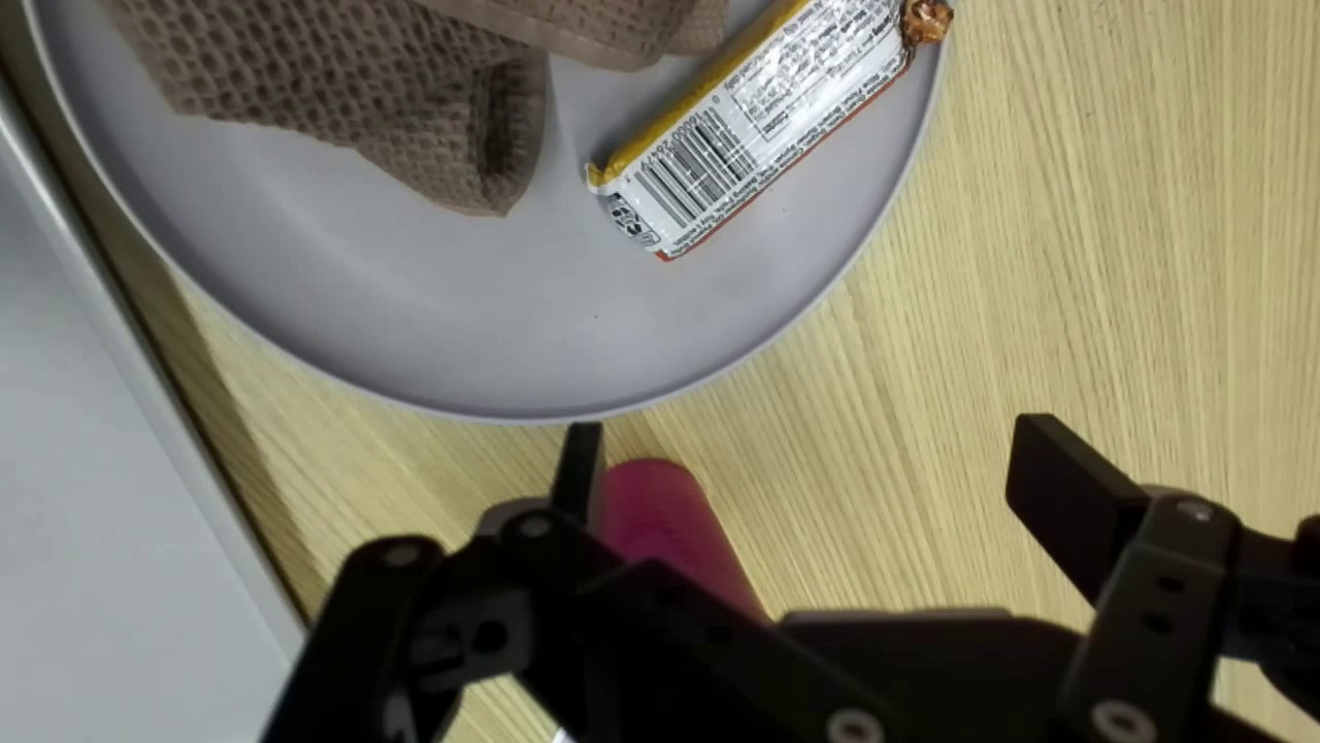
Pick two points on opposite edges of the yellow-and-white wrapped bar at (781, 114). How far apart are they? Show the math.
Physical size ≈ 4.0 cm
Edge pixels: (728, 49), (811, 150)
Size in the image = √((811 − 728)² + (150 − 49)²) = 131 px
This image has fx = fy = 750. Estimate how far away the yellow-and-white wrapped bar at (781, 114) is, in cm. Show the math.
Distance = focal length × physical size / size in the image = 750 × 4.0 / 131 = 22.9 cm
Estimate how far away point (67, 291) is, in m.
0.250
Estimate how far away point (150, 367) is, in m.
0.252
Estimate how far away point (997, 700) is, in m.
0.080
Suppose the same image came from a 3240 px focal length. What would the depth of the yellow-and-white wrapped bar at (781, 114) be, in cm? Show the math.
Distance = focal length × physical size / size in the image = 3240 × 4.0 / 131 = 98.9 cm
